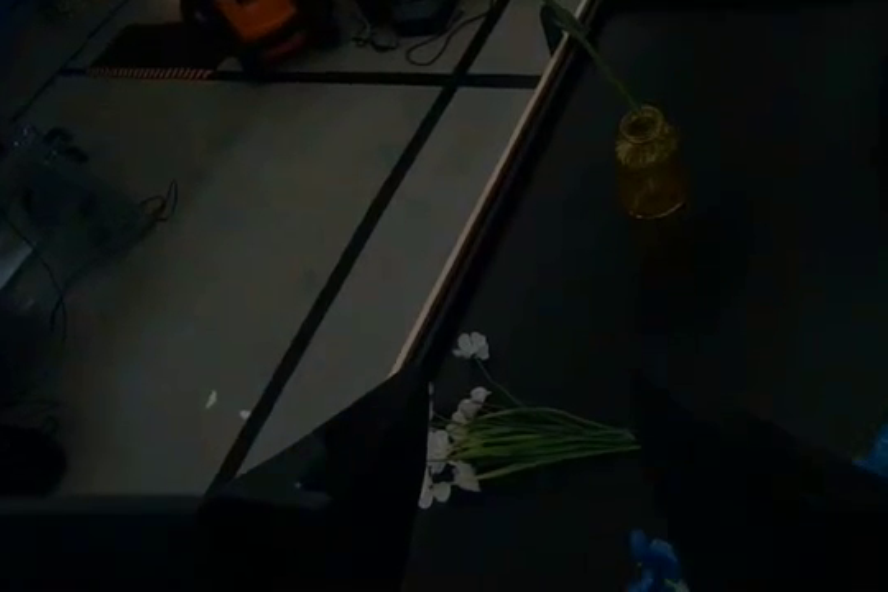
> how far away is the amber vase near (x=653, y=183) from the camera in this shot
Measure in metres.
0.458
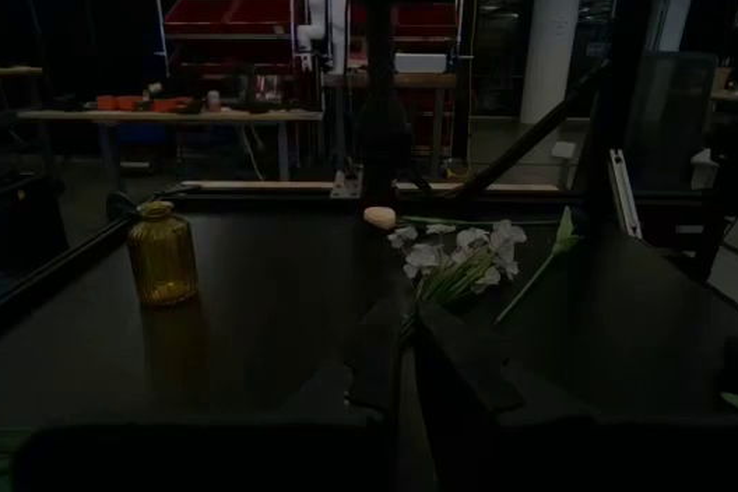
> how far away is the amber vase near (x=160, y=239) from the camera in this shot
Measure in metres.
0.441
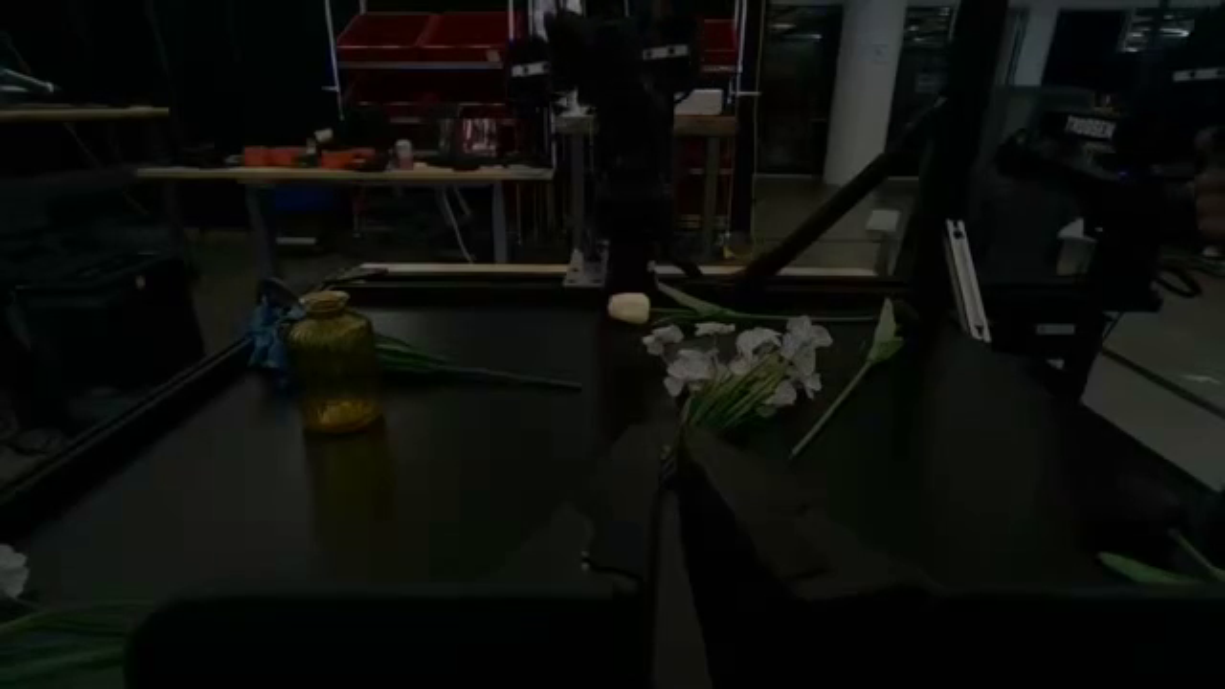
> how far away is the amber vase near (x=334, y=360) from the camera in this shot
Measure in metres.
0.443
